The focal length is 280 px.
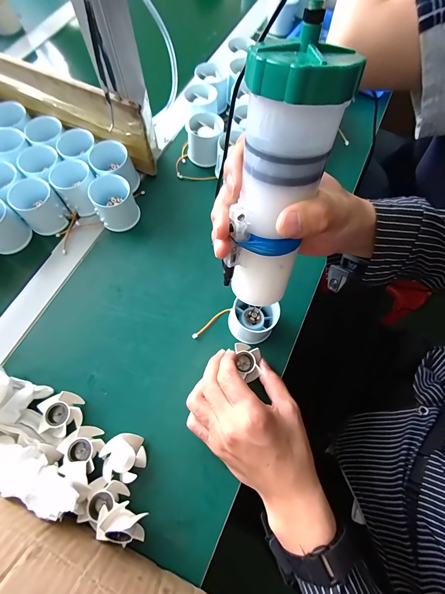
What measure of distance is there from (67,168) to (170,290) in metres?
0.213

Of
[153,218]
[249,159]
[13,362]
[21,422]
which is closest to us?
[249,159]

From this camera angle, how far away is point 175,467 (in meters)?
0.292

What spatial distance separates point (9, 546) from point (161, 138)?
0.512 m

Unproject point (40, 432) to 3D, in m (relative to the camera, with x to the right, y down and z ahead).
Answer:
(-0.184, 0.137, 0.285)

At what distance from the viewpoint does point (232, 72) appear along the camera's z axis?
0.450m

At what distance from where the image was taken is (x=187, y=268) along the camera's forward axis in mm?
370

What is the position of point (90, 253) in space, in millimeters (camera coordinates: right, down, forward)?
(-181, -59, 384)

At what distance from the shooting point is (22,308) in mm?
346

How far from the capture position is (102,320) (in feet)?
1.140

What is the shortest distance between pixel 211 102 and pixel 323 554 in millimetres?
562

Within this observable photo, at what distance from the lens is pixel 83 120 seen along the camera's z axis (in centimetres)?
38.9

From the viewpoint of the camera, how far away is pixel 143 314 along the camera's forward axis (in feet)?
1.149

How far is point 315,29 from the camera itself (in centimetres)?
13.4

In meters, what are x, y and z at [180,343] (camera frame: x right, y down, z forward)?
(-0.051, 0.057, 0.340)

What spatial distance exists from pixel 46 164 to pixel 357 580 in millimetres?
573

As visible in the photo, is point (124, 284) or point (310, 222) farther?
point (124, 284)

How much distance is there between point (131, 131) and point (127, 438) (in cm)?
36.9

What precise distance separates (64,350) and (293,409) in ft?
0.880

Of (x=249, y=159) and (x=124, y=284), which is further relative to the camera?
(x=124, y=284)

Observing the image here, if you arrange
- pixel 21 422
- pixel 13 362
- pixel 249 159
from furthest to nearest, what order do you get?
pixel 13 362, pixel 21 422, pixel 249 159

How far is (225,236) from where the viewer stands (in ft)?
0.678

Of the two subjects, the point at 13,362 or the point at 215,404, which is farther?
the point at 13,362
